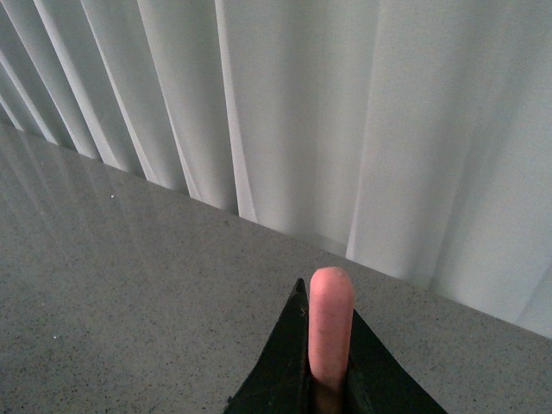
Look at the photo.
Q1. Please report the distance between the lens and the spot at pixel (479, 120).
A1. 13.7 inches

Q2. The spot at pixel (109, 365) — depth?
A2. 15.5 inches

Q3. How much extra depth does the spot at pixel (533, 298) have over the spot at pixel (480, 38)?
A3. 3.5 inches

